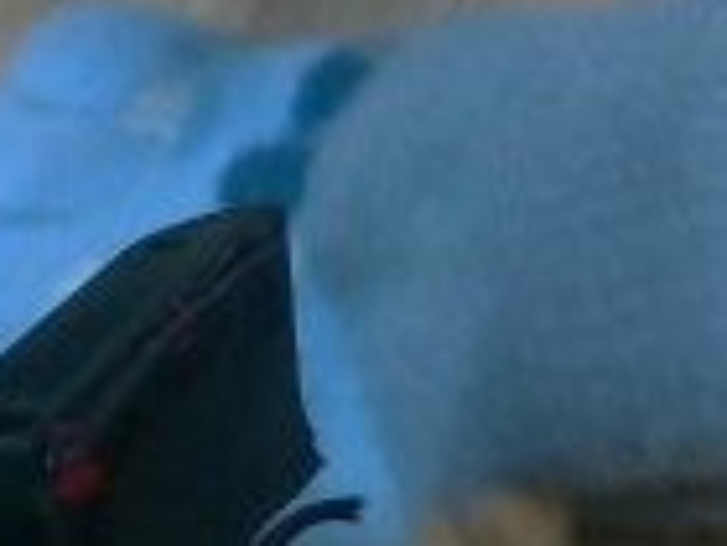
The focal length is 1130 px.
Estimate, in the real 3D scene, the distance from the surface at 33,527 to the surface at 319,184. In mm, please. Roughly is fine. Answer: 70
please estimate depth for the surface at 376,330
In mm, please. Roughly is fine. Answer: 129
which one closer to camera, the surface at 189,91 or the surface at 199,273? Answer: surface at 199,273
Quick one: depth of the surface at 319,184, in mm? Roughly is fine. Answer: 135
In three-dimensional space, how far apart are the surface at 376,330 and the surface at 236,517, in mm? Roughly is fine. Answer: 42
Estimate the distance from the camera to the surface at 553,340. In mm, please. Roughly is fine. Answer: 114
